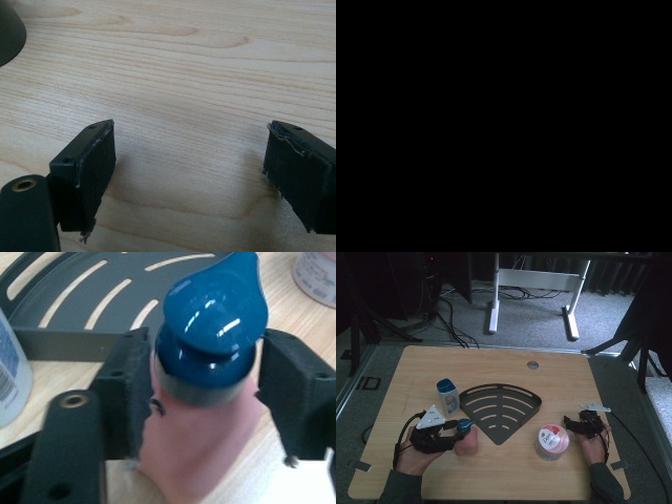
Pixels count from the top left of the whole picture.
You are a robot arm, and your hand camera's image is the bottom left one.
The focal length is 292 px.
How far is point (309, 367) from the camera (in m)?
0.078
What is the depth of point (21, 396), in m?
0.212
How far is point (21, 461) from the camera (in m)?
0.066
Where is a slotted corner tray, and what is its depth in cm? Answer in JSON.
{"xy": [63, 348], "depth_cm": 23.1}
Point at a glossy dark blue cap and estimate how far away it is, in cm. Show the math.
Position in the image: (216, 326)
Edge pixels: (163, 306), (265, 327)
Size in the image = √((265 − 163)² + (327 − 306)²) = 104 px
True size ≈ 3.4 cm
Distance from the camera = focal length × true size / size in the image = 292 × 3.4 / 104 = 9.5 cm
